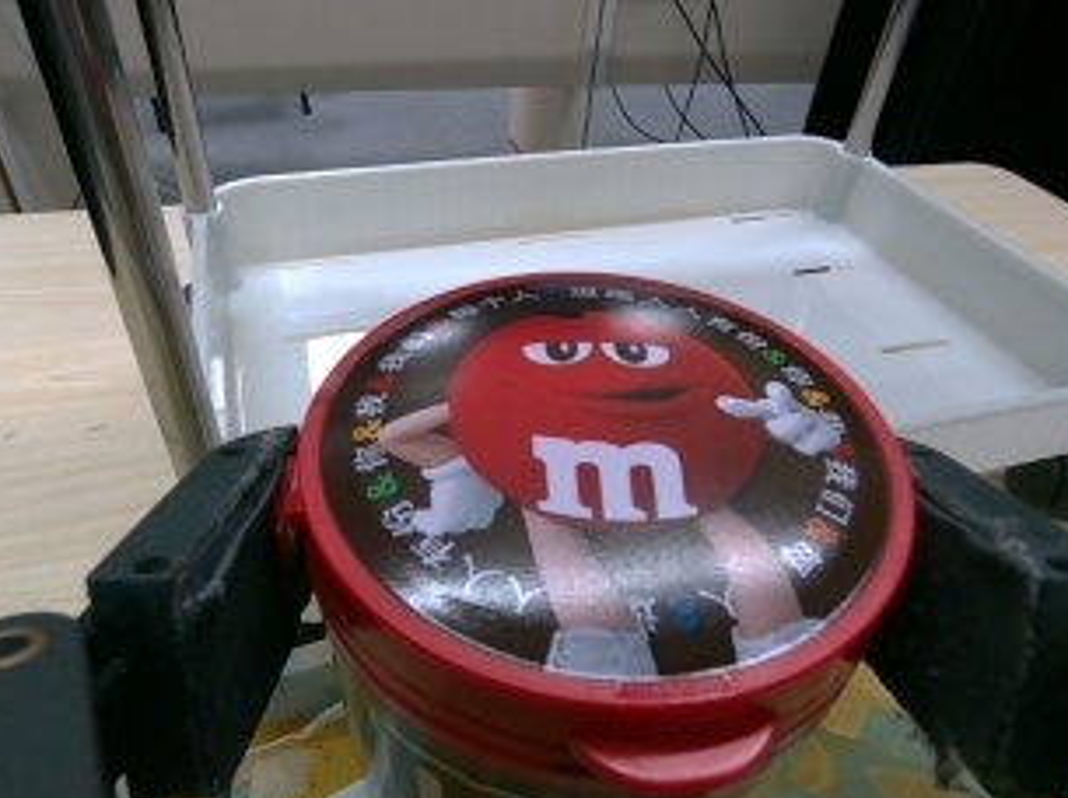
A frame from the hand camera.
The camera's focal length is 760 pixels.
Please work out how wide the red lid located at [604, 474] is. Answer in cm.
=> I'd say 5.7 cm.
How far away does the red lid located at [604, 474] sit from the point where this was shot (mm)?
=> 75 mm from the camera.
